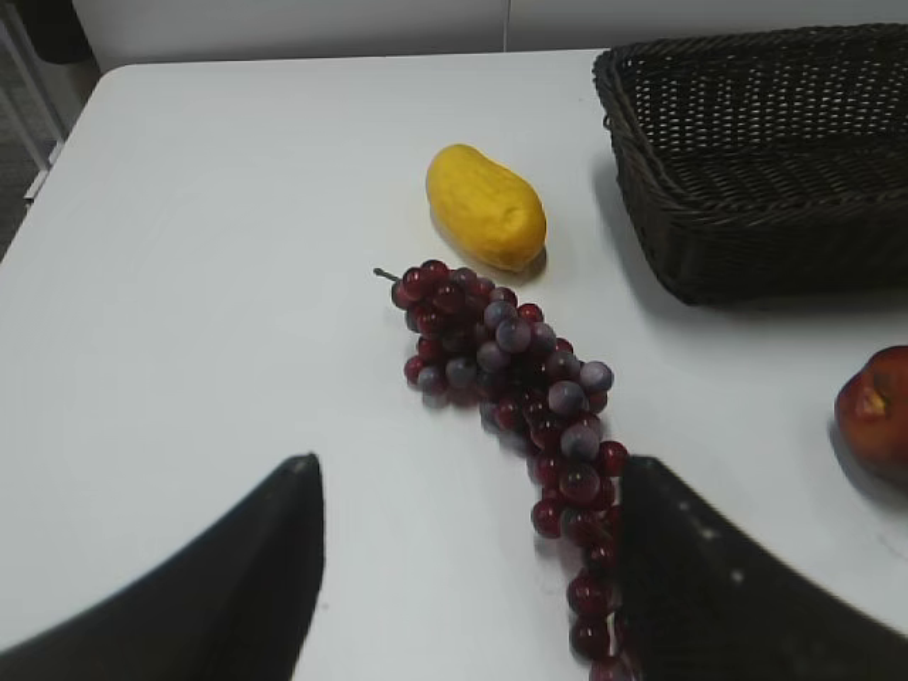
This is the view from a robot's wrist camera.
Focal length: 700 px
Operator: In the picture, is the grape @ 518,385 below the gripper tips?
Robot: No.
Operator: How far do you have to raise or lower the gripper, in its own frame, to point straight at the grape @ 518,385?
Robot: Go 10.0 cm down.
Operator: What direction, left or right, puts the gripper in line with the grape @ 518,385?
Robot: For the grape @ 518,385, it's right.
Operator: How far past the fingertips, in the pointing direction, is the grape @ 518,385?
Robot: 24.5 cm.
